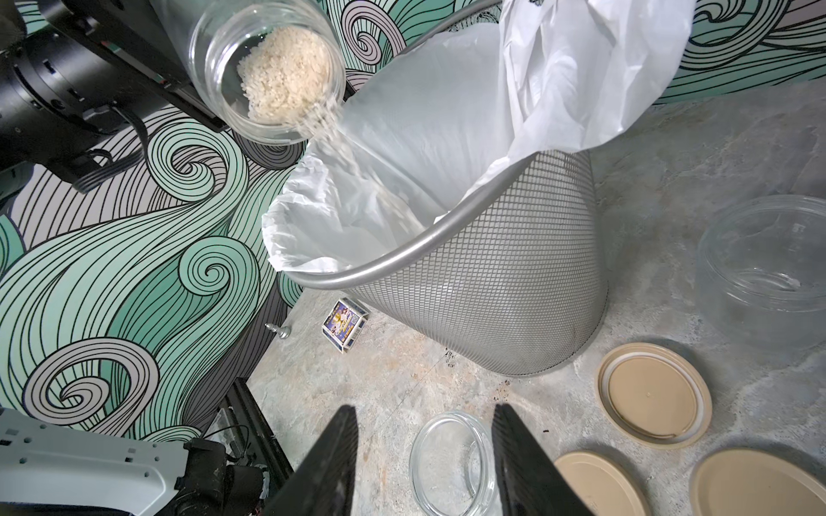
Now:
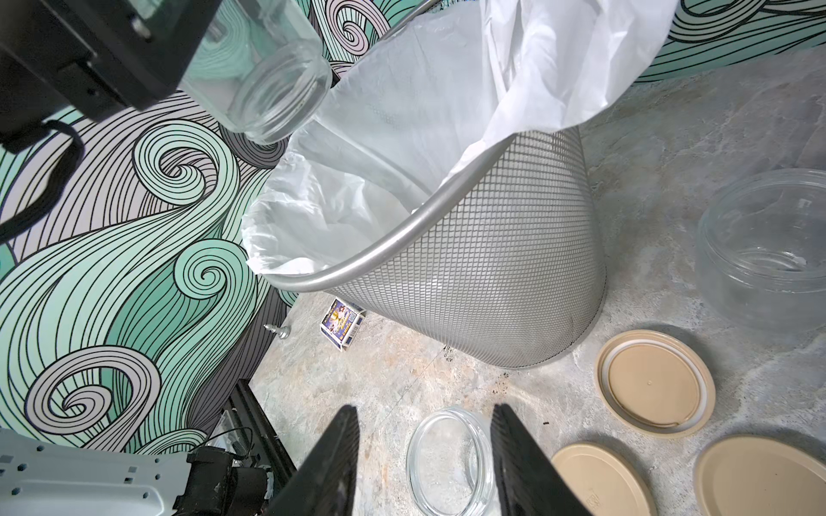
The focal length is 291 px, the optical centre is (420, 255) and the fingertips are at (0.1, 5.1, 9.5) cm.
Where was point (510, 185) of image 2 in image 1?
[527, 198]
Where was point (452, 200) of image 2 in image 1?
[476, 209]
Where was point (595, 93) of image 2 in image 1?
[612, 119]
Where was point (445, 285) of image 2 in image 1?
[458, 290]
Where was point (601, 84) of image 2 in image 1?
[617, 111]
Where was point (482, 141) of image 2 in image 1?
[506, 157]
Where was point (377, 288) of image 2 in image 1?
[396, 289]
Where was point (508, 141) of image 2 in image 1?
[531, 158]
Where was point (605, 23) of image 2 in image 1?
[621, 56]
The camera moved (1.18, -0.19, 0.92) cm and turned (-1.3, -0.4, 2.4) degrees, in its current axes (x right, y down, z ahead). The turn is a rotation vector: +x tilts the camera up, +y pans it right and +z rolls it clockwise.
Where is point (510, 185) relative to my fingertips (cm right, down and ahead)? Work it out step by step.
Match in image 1: (527, 198)
Lens distortion: small
Corrected for the turn = (527, 198) rotated by (1.3, 0.4, -2.4) degrees = (527, 186)
Disparity in x = 527 - 510 = 17 px
Pixels from centre = 527 - 420 = 107 px
Depth = (focal length · move right - pixels from centre · move ahead) / disparity = (291 · 1.18 - 107 · 0.92) / 17 = (343.38 - 98.44) / 17 = 244.94 / 17 = 14.4 cm
Right of the camera ≈ 4.4 cm
Down from the camera ≈ -3.3 cm
Offset = (right, down, depth) - fingertips = (4.4, -3.3, 14.4) - (0.1, 5.1, 9.5) = (4.3, -8.4, 4.9) cm
Between the fingers? no
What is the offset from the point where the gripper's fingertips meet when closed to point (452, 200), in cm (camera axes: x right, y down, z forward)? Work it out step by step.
Match in image 1: (476, 209)
Lens distortion: small
Corrected for the turn = (476, 209) rotated by (1.3, 0.4, -2.4) degrees = (476, 200)
Disparity in x = 476 - 452 = 24 px
Pixels from centre = 476 - 420 = 56 px
Depth = (focal length · move right - pixels from centre · move ahead) / disparity = (291 · 1.18 - 56 · 0.92) / 24 = (343.38 - 51.52) / 24 = 291.86 / 24 = 12.2 cm
Right of the camera = (x - centre x) · depth / focal length = (452 - 420) · 12.2 / 291 = 1.3 cm
Down from the camera = (y - centre y) · depth / focal length = (200 - 255) · 12.2 / 291 = -2.3 cm
Offset = (right, down, depth) - fingertips = (1.3, -2.3, 12.2) - (0.1, 5.1, 9.5) = (1.2, -7.4, 2.7) cm
Between the fingers? no
